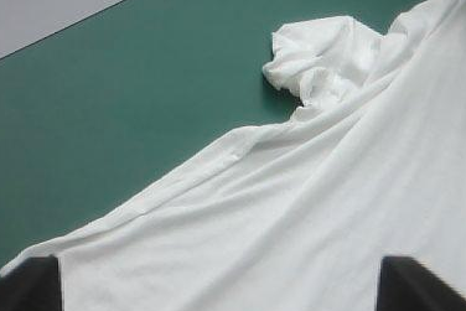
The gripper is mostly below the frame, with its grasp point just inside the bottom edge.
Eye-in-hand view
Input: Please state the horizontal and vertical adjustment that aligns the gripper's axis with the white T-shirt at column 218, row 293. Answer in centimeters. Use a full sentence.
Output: The alignment correction needed for the white T-shirt at column 218, row 293 in the tool frame is 0.2 centimeters to the right and 24.0 centimeters down.
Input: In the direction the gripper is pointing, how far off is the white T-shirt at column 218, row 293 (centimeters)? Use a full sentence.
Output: The along-axis distance from the fingertips to the white T-shirt at column 218, row 293 works out to 34.5 centimeters.
